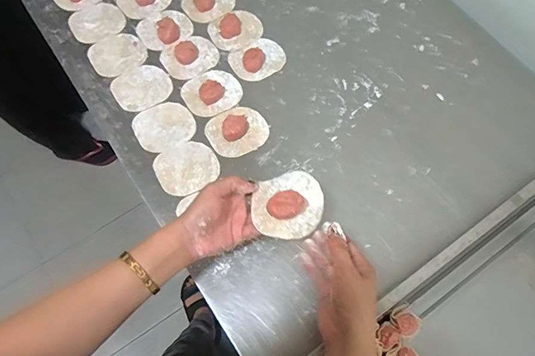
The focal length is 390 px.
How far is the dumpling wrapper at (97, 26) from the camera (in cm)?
66.0
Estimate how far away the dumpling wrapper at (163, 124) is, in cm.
60.0
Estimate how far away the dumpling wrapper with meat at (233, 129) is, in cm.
58.6
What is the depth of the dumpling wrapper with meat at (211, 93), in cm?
60.6
